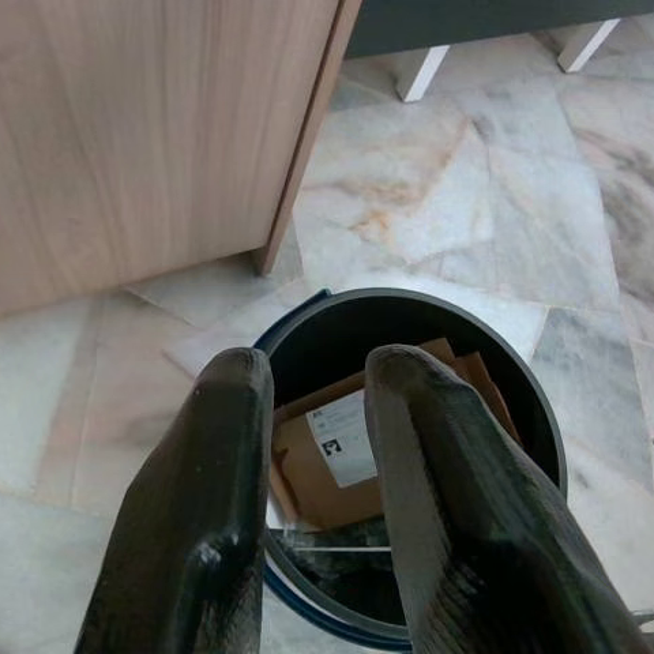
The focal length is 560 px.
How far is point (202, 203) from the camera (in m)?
0.575
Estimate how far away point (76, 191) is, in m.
0.481
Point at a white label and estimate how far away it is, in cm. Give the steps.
Pixel: (335, 423)
Edge pixels: (333, 401), (362, 480)
Size in pixels = √((362 - 333)² + (480 - 401)²) = 84 px
True size ≈ 8.9 cm
Distance = focal length · true size / size in pixels = 560 · 8.9 / 84 = 59.3 cm
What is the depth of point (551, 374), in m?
0.850
